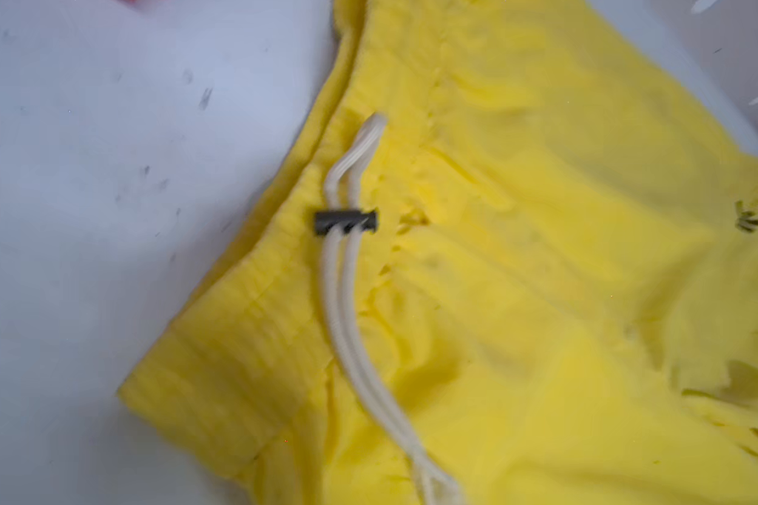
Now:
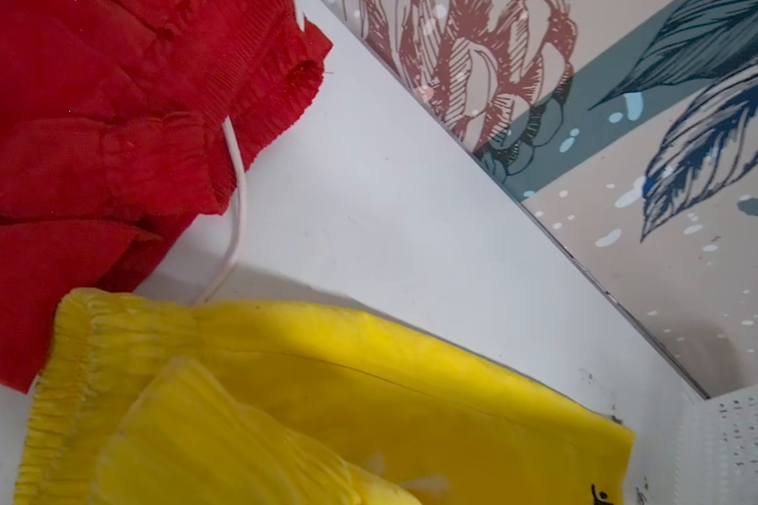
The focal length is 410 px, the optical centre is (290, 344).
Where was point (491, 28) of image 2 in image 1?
out of view
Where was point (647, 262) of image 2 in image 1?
[757, 25]
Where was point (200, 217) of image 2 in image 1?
out of view
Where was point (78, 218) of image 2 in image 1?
out of view
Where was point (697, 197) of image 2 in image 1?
out of view
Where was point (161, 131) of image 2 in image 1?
out of view
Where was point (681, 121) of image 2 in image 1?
out of view
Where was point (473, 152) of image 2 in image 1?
out of view
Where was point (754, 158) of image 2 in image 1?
out of view
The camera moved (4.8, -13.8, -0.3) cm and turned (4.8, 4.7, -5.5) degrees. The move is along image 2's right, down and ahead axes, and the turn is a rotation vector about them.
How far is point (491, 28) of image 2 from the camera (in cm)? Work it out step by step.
Same point in image 1: out of view, so can't triangulate
Depth ≈ 35.4 cm
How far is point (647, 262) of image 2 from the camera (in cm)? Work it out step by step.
Same point in image 1: (757, 25)
Lens distortion: small, but non-square pixels can throw off triangulation
Depth ≈ 50.4 cm
